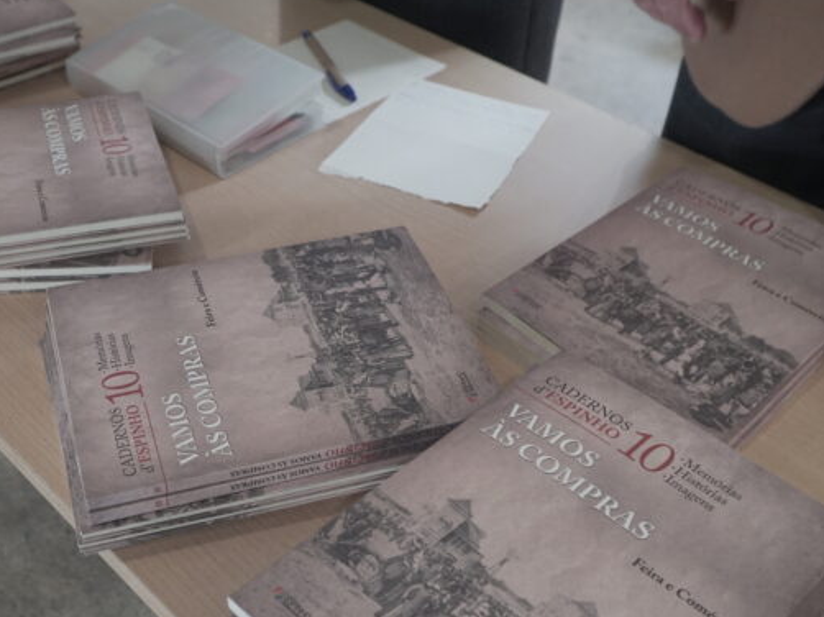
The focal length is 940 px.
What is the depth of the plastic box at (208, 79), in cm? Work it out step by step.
Opposite edges: (101, 39), (292, 137)
True size across the view ~ 21.0 cm
Size in the image = sqrt((292 - 101)**2 + (137 - 39)**2) = 215 px
Distance = focal length * true size / size in the image = 940 * 21.0 / 215 = 91.8 cm
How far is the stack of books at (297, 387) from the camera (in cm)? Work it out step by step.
Opposite edges: (60, 427), (474, 339)
True size across the view ~ 28.3 cm
Size in the image = sqrt((474 - 60)**2 + (427 - 339)**2) = 423 px
Distance = focal length * true size / size in the image = 940 * 28.3 / 423 = 62.9 cm
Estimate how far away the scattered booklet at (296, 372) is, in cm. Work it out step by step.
Opposite edges: (58, 434), (476, 343)
True size across the view ~ 28.6 cm
Size in the image = sqrt((476 - 58)**2 + (434 - 343)**2) = 428 px
Distance = focal length * true size / size in the image = 940 * 28.6 / 428 = 62.8 cm
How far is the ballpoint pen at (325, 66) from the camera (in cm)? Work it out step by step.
Opposite edges: (302, 32), (353, 103)
True size across the view ~ 9.0 cm
Size in the image = sqrt((353 - 302)**2 + (103 - 32)**2) = 87 px
Distance = focal length * true size / size in the image = 940 * 9.0 / 87 = 97.2 cm
